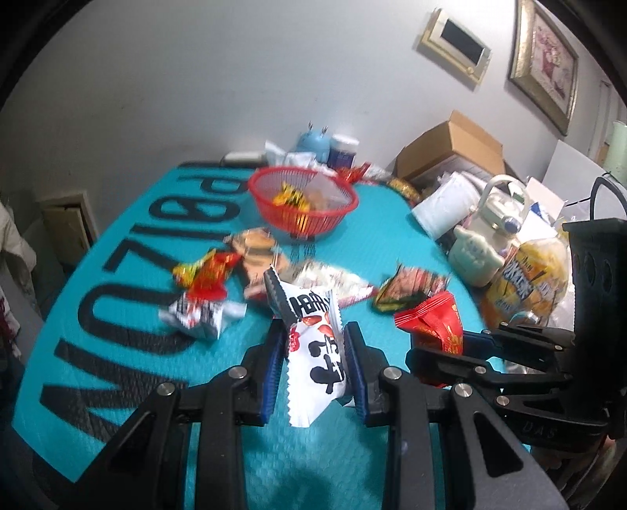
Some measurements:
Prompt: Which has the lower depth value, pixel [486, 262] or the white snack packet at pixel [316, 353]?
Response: It's the white snack packet at pixel [316, 353].

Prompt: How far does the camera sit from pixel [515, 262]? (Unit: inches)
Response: It's 9.8 inches away.

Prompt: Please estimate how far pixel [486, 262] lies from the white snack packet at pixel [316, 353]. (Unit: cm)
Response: Best guess: 33.7 centimetres.

